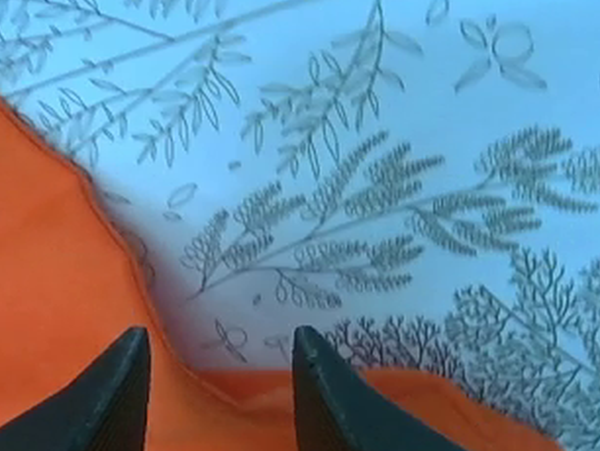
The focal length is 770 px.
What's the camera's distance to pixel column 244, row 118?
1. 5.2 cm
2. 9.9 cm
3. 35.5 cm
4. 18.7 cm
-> 4
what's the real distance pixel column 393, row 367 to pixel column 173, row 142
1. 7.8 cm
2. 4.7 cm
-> 1
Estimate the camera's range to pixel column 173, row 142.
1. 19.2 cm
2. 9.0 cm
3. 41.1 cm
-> 1
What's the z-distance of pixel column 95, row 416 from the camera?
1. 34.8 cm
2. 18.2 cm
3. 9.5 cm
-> 3
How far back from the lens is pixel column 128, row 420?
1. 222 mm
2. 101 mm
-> 2
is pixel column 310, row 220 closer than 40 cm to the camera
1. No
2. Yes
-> 2
